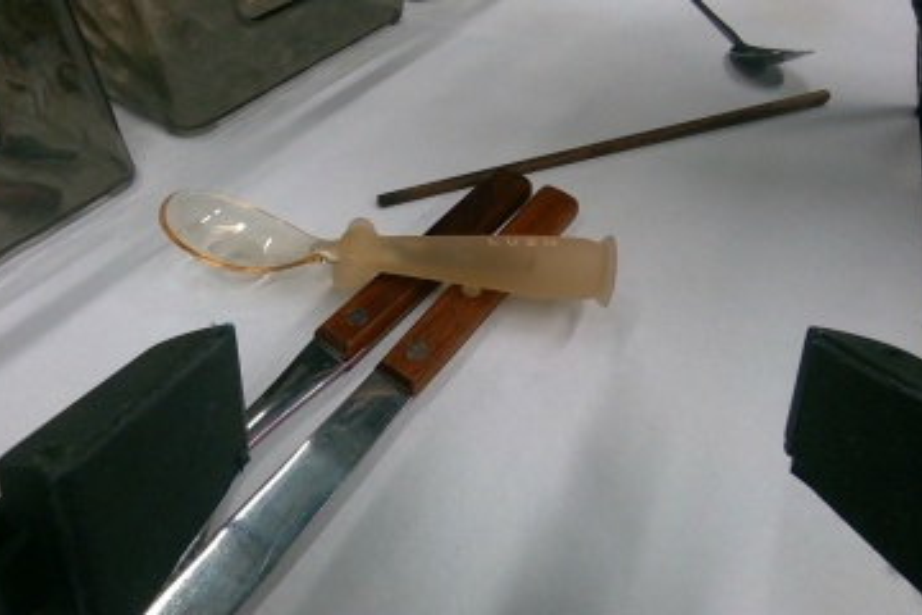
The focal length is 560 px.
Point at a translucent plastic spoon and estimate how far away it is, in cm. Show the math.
Location: (546, 267)
Edge pixels: (163, 227), (614, 276)
Size in the image = sqrt((614 - 163)**2 + (276 - 227)**2) = 454 px
Real size ~ 12.6 cm
Distance from the camera = focal length * real size / size in the image = 560 * 12.6 / 454 = 15.5 cm
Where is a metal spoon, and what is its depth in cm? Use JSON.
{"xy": [746, 55], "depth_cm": 30.3}
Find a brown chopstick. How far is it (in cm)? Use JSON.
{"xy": [795, 103], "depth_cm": 27.4}
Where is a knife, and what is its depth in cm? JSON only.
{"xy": [267, 531], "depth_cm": 12.2}
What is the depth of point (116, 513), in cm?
6.1
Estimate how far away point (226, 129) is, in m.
0.217
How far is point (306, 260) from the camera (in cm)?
16.3
